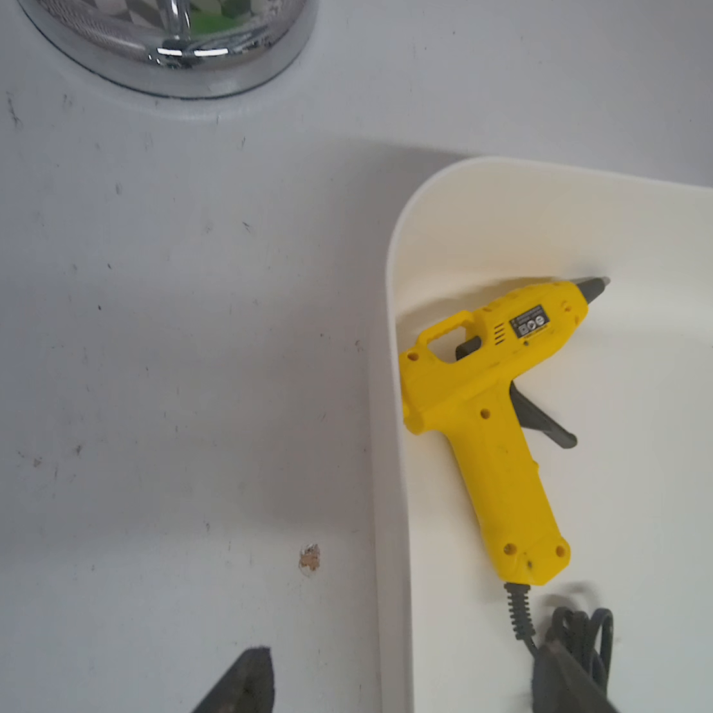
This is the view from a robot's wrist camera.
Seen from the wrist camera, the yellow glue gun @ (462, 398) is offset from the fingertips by 0.05m to the right.
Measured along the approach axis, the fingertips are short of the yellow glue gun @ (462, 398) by 0.11m.
